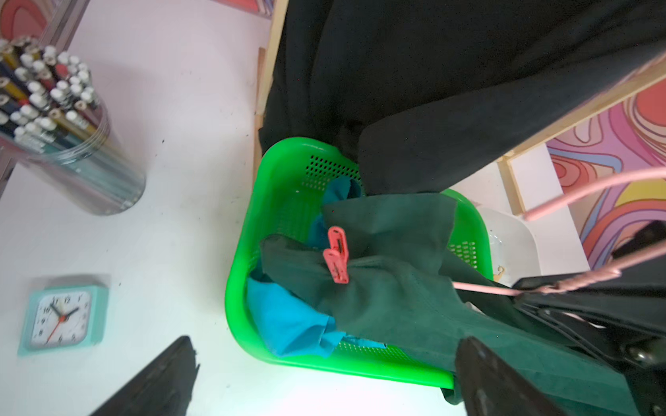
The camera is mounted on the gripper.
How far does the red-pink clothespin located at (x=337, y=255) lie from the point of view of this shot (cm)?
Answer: 20.6
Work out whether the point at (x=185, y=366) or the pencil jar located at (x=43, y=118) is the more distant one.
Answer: pencil jar located at (x=43, y=118)
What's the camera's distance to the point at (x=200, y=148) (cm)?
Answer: 41.3
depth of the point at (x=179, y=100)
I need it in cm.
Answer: 42.5
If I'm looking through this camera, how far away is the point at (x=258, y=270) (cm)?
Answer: 31.9
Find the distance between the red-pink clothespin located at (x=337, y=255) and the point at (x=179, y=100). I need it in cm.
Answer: 39.3
